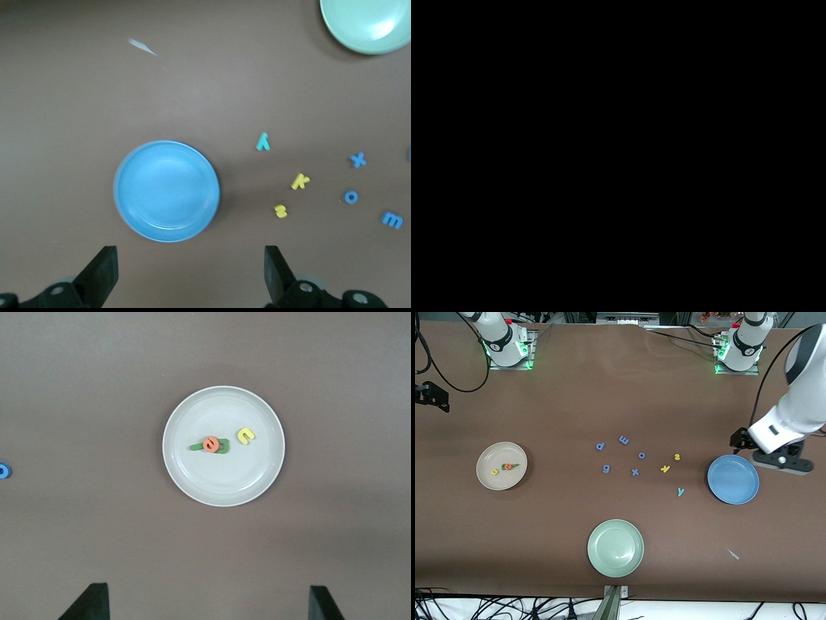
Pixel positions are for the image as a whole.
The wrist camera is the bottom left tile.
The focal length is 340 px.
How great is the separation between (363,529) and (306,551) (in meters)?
0.109

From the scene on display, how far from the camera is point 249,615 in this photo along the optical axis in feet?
2.056

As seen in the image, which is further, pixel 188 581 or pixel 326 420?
pixel 188 581

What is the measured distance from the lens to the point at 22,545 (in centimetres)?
65.3

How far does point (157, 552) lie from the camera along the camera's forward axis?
0.627 metres

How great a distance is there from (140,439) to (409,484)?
0.467m

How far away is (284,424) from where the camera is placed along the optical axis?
55.9 cm

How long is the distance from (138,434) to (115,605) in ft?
1.079

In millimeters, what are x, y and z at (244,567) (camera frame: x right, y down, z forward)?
(70, 184, 610)

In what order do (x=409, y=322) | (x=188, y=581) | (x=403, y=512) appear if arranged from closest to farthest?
(x=409, y=322)
(x=403, y=512)
(x=188, y=581)

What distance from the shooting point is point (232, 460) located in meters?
0.575

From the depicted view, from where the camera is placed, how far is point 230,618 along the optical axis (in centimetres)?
63.2

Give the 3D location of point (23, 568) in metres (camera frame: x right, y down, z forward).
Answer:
(-0.340, 0.193, 0.663)

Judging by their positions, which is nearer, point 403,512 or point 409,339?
point 409,339

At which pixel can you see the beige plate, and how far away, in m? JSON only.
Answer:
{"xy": [215, 481], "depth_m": 0.584}

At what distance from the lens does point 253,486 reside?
57.2 cm

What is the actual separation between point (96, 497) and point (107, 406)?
161 mm

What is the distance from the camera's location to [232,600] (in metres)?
0.624
